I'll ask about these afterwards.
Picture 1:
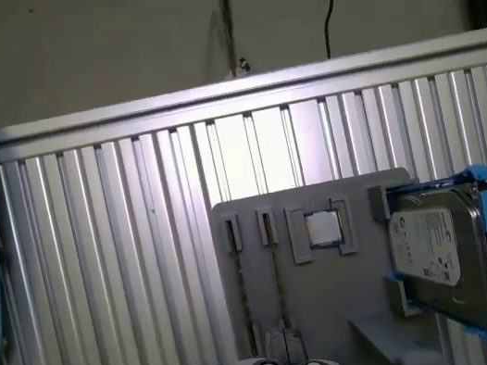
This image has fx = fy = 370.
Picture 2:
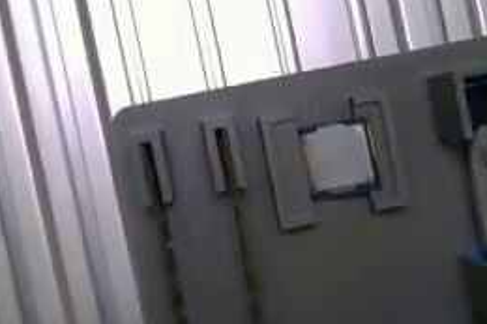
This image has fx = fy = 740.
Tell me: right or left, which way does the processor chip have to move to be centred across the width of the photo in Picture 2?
left

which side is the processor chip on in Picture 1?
right

